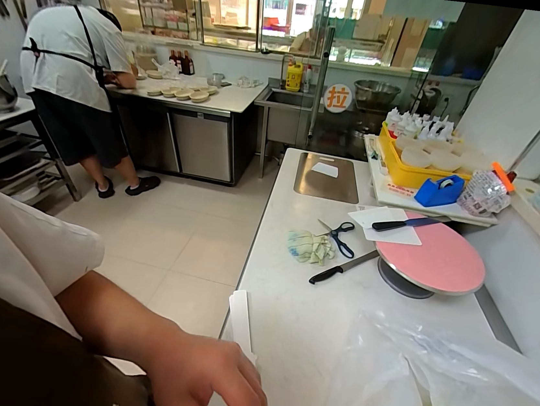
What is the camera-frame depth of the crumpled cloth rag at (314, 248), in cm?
83.6
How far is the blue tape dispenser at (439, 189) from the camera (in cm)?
85.0
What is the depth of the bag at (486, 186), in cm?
80.8
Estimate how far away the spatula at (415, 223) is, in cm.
77.9
